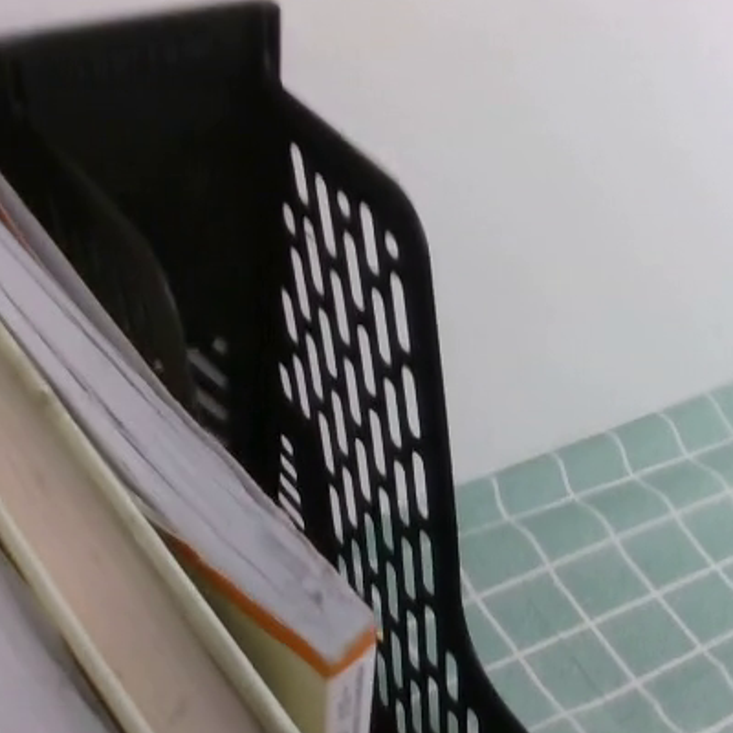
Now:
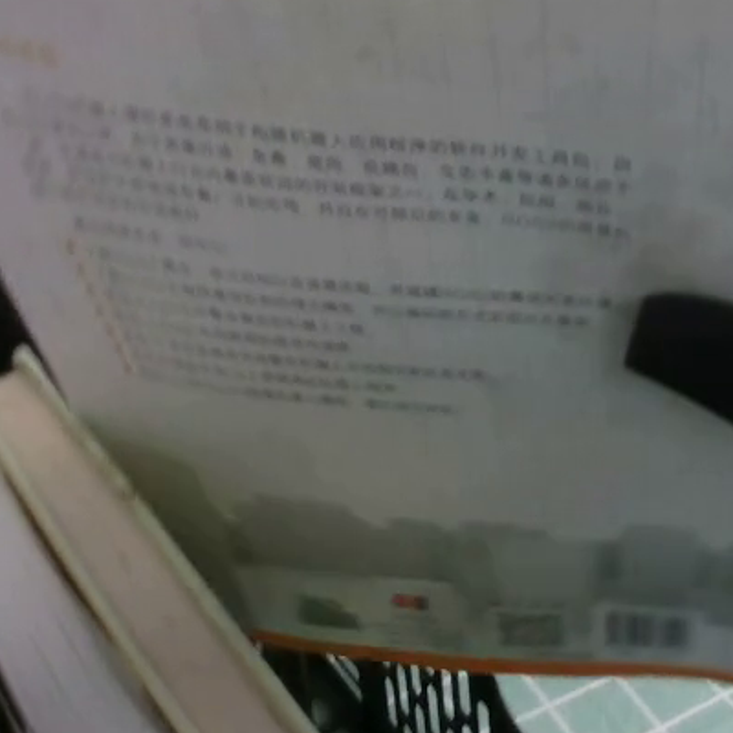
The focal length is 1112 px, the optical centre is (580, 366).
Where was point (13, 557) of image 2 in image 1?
out of view
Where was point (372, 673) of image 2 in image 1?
hidden
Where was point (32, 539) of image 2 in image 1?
out of view
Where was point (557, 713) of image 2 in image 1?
[528, 663]
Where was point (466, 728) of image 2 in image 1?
[431, 680]
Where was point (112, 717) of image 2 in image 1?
[12, 679]
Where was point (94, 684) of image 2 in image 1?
out of view
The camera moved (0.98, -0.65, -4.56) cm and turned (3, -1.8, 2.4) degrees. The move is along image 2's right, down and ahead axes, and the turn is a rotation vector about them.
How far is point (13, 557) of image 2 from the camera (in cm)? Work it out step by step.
In image 1: out of view, so can't triangulate
Depth by eye ≈ 26.7 cm
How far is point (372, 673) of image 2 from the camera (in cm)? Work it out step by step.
In image 1: hidden, so can't triangulate
Depth by eye ≈ 54.2 cm
